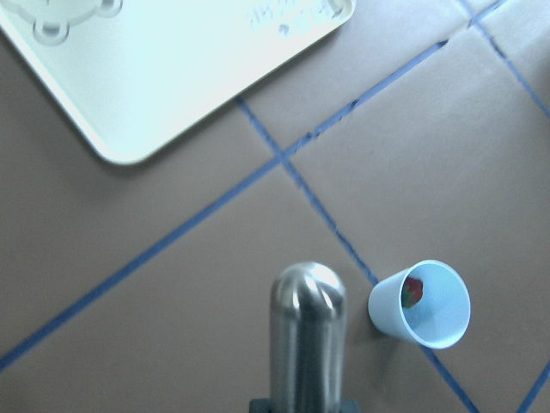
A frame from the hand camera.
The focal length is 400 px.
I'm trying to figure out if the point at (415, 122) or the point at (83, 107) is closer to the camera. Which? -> The point at (83, 107).
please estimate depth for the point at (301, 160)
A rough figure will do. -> 47 centimetres.
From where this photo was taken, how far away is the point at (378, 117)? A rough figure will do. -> 52 centimetres.
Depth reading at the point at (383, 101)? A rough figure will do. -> 53 centimetres.
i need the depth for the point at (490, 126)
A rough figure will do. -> 56 centimetres.
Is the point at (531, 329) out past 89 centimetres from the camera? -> Nope.
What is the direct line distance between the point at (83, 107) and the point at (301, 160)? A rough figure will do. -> 24 centimetres.
